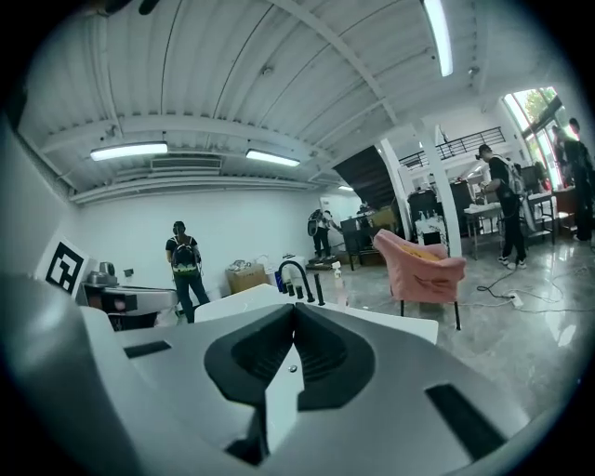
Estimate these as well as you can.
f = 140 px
Question: distance camera the bottle seen at 341,285
Use a full sentence.
Answer: Relative to the camera, the bottle seen at 341,285 sits at a depth of 0.65 metres.

Question: What's the z-distance of point 344,264 from the camera? Use a full sentence.
Answer: The camera is separated from point 344,264 by 3.53 metres.

Question: Depth to point 283,240, please. Use a full sentence.
Answer: The depth of point 283,240 is 3.97 metres.

Question: Need to know how much deeper point 386,221 is than point 192,168. Use a full sentence.
Answer: Seen from the camera, point 386,221 lies further off than point 192,168 by about 0.47 metres.

